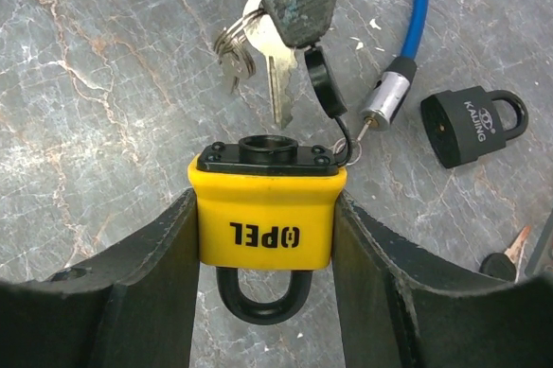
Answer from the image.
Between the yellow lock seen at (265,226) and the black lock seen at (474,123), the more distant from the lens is the black lock.
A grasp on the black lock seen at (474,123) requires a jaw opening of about 51 mm.
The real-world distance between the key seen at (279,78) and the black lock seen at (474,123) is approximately 235 mm.
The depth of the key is 120 mm.
